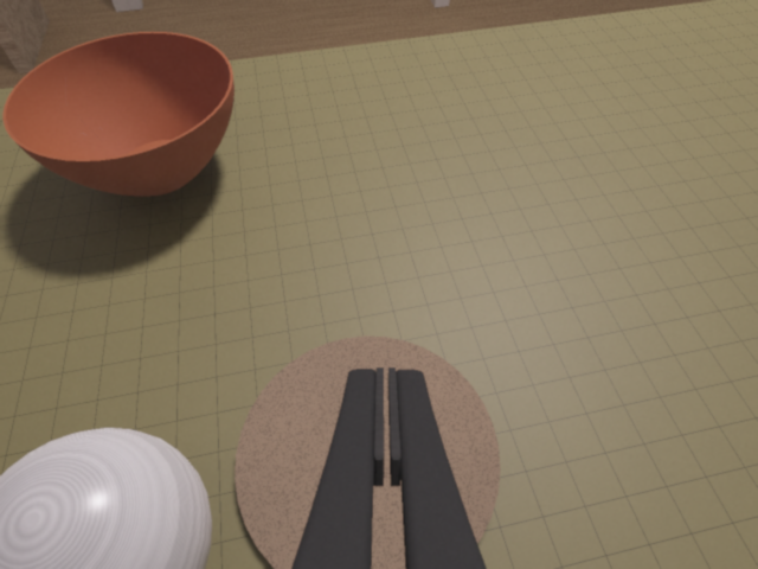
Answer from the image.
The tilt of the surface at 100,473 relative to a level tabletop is 30 deg.
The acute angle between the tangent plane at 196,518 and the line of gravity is 13 deg.
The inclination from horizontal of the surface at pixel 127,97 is 54 deg.
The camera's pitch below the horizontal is 54 deg.
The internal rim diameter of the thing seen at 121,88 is 4.3in.
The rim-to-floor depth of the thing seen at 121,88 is 2.0in.
